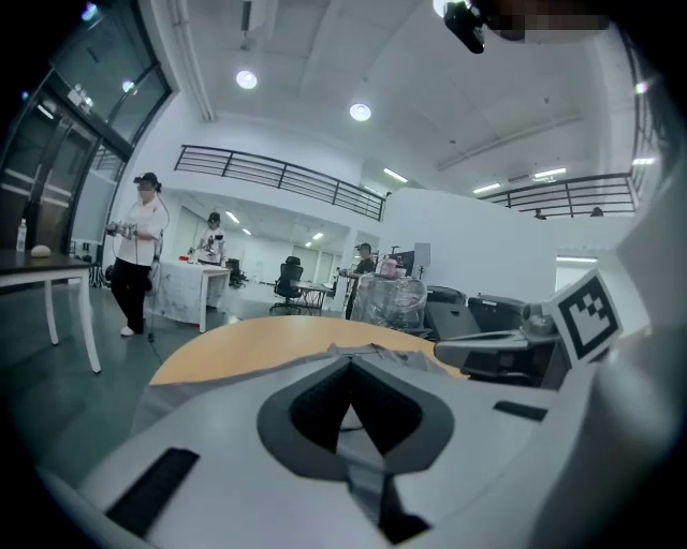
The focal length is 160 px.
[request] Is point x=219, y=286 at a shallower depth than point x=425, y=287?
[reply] no
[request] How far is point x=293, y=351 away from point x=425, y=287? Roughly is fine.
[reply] 5 feet
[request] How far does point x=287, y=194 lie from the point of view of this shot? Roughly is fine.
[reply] 12 feet
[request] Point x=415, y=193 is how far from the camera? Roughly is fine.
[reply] 11 feet
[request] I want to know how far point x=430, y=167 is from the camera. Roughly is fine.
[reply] 18 feet
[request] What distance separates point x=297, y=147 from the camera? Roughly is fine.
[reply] 13 feet
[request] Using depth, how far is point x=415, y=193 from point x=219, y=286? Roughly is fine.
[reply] 15 feet
